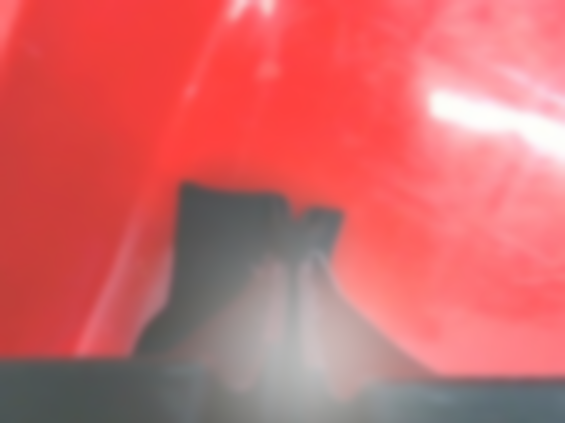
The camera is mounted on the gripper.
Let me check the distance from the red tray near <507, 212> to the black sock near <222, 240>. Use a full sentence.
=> distance from the red tray near <507, 212> to the black sock near <222, 240> is roughly 7.8 cm
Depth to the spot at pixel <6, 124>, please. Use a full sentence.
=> From the viewpoint of this photo, the spot at pixel <6, 124> is 9.4 cm away.
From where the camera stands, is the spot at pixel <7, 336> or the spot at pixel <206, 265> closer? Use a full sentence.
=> Of the spot at pixel <7, 336> and the spot at pixel <206, 265>, the shallower in depth is the spot at pixel <7, 336>.
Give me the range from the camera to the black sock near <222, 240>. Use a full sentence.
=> The depth of the black sock near <222, 240> is 15.2 cm.
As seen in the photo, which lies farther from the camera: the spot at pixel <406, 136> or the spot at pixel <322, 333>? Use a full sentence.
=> When the spot at pixel <406, 136> and the spot at pixel <322, 333> are compared by camera distance, the farther is the spot at pixel <406, 136>.
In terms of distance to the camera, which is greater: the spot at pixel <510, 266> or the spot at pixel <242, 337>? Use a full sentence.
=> Of the two, the spot at pixel <510, 266> and the spot at pixel <242, 337>, the farther is the spot at pixel <510, 266>.
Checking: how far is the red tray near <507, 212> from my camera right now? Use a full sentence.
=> From the look of it, the red tray near <507, 212> is 14.5 cm from the camera.
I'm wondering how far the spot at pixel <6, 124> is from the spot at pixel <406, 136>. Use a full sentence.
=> Measured in 3D, the distance from the spot at pixel <406, 136> to the spot at pixel <6, 124> is 9.6 cm.
